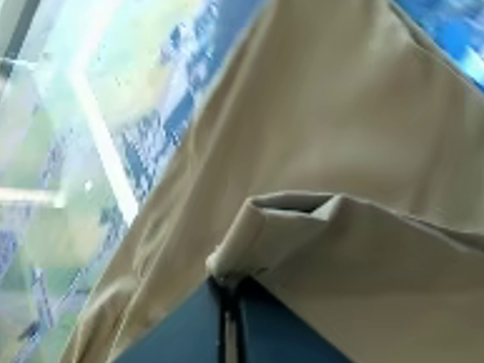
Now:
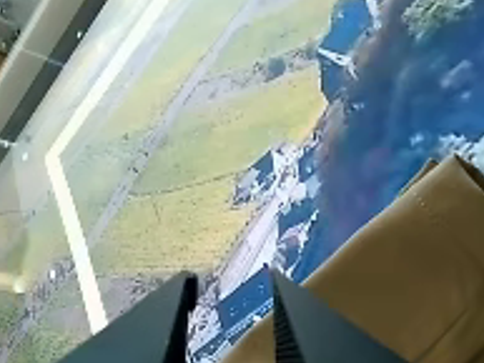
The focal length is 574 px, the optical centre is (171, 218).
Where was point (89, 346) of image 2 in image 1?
on the gripper
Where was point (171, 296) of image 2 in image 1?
on the gripper
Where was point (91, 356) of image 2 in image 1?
on the gripper
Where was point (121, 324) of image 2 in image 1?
on the gripper
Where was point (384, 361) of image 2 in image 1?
on the gripper
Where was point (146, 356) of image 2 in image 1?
on the gripper
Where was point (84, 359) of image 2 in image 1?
on the gripper
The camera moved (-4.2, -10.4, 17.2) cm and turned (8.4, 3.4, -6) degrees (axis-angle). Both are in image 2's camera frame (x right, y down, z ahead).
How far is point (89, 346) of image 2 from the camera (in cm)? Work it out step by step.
Same point in image 1: it moves with the camera, so can't triangulate
Depth ≈ 11.8 cm
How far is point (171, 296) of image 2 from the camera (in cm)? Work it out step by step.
Same point in image 1: it moves with the camera, so can't triangulate
Depth ≈ 14.8 cm
